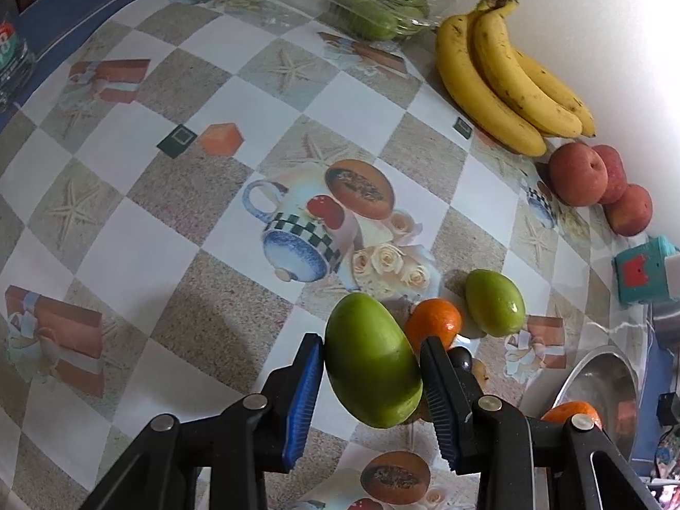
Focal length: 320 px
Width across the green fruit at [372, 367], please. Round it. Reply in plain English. Probably around 0.03 m.
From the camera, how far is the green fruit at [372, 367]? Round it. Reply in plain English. That's 0.11 m.
